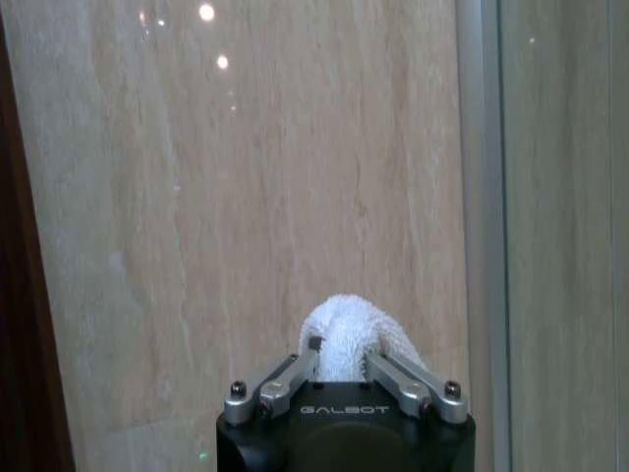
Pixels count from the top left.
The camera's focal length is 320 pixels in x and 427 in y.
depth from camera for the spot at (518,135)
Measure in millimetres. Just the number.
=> 417
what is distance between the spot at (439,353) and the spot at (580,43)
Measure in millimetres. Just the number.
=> 361
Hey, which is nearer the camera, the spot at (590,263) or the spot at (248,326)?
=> spot at (248,326)
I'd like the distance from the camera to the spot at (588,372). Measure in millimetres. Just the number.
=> 461
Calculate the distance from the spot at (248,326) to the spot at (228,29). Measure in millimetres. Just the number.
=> 249
